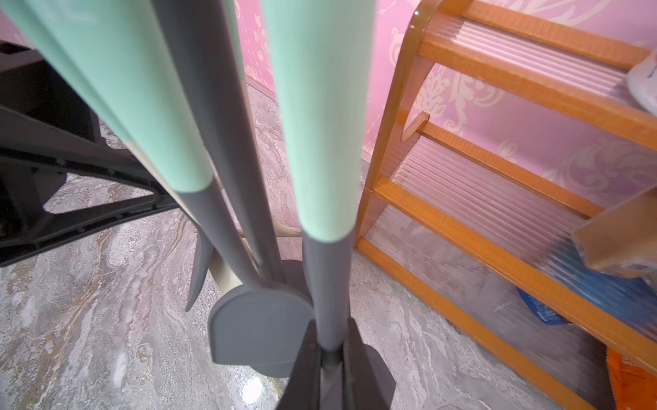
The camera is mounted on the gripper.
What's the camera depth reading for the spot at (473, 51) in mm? 133
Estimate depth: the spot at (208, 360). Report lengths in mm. 287
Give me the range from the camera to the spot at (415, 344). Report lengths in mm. 311
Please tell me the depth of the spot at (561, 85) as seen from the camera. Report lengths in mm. 119
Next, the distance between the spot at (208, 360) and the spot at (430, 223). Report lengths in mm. 306
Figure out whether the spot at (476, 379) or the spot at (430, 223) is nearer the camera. spot at (430, 223)
